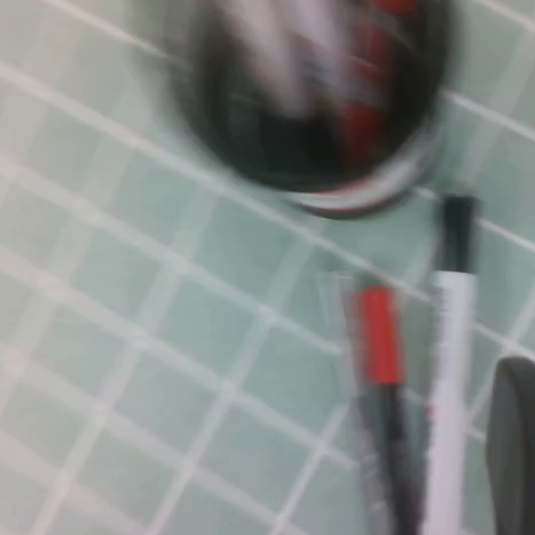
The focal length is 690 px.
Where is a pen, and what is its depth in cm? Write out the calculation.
Location: (454, 281)
Edges: (433, 369), (468, 371)
Apparent size = sqrt((468 - 433)^2 + (371 - 369)^2) = 35 px
Actual size: about 1.5 cm
Distance from the camera = focal length * actual size / apparent size = 690 * 1.5 / 35 = 29.6 cm
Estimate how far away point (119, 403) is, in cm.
32.1
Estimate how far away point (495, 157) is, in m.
0.291
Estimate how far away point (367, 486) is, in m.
0.298
